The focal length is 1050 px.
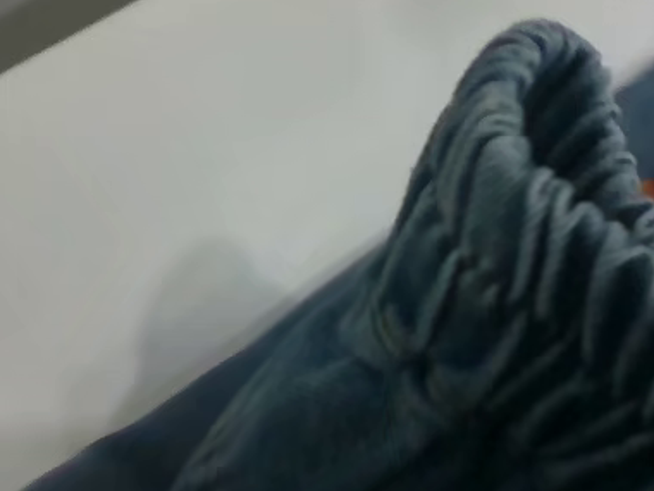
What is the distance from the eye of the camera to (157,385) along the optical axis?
327 millimetres

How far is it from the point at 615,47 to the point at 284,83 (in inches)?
5.63

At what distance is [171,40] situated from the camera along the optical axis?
0.375 meters

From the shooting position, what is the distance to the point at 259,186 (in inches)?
14.21

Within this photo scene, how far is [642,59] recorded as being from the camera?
42.7 centimetres

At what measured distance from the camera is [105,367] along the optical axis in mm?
324

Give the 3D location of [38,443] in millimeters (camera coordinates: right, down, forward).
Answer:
(-82, 57, 312)

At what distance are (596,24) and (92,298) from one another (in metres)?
0.233

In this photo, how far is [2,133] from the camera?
1.136 feet

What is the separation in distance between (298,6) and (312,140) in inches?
2.23

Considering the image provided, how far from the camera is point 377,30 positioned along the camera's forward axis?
15.70 inches

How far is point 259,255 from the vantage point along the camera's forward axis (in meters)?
0.351

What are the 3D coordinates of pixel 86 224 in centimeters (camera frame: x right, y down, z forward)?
(-7.5, -0.7, 33.8)

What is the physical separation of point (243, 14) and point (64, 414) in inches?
6.22

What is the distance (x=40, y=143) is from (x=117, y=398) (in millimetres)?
88

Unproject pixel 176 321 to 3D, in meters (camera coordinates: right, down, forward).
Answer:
(-0.047, 0.024, 0.336)

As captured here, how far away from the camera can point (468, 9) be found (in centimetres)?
41.3

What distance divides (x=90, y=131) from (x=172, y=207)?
0.038 meters
